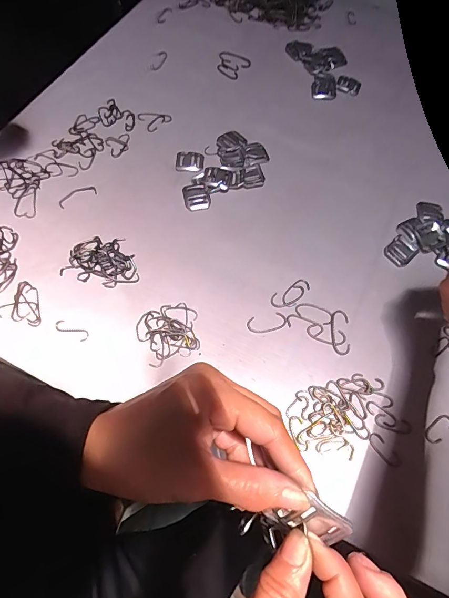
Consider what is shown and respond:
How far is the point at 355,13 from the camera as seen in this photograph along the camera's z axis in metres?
0.607

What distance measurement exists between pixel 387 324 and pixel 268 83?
1.262ft

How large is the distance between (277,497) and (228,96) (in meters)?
0.511

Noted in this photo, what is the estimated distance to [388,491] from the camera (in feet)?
1.032

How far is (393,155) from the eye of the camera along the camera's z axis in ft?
1.563

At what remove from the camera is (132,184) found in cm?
44.4

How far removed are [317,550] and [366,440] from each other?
0.181 meters

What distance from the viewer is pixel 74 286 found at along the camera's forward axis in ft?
1.243

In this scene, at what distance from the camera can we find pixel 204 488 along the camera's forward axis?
172mm

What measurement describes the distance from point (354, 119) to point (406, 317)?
29.5 centimetres

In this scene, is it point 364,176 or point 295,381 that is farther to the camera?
point 364,176

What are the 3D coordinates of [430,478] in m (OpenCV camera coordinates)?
(0.184, 0.160, 0.320)

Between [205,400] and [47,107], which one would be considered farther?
[47,107]

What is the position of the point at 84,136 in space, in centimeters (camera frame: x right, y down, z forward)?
(-18.2, -21.1, 46.9)

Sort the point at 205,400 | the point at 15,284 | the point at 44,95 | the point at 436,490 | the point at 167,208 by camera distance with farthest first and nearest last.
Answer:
the point at 44,95 → the point at 167,208 → the point at 15,284 → the point at 436,490 → the point at 205,400

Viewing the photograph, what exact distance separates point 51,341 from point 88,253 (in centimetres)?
10.2

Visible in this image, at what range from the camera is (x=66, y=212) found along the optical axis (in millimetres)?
425

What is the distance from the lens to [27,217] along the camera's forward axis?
0.417m

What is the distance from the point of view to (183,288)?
387 millimetres

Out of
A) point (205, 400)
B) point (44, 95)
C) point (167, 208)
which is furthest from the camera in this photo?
point (44, 95)

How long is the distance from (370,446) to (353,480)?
34mm

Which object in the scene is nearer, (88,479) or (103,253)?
(88,479)

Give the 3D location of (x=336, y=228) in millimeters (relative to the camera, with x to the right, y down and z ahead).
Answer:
(133, -83, 428)
